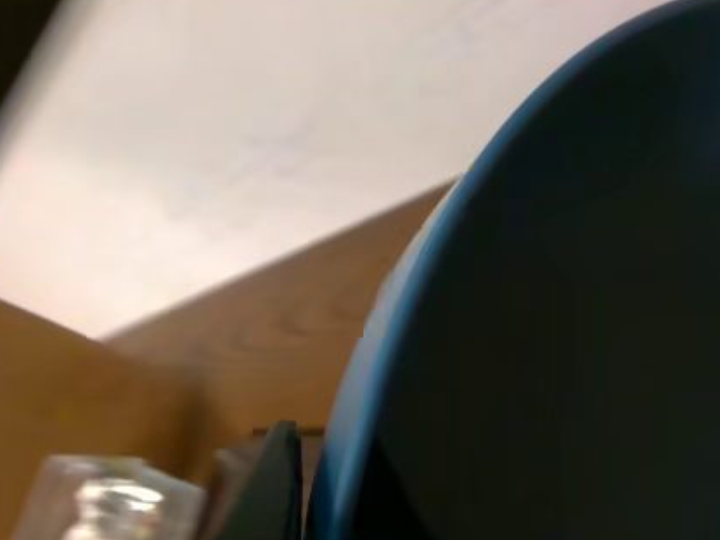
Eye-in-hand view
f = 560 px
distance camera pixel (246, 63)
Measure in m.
around 0.488 metres
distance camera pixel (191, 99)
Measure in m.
around 0.535 metres
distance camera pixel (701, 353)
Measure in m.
around 0.135 metres
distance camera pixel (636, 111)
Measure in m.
around 0.118 metres
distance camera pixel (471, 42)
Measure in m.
around 0.443 metres
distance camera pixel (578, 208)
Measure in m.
around 0.120 metres
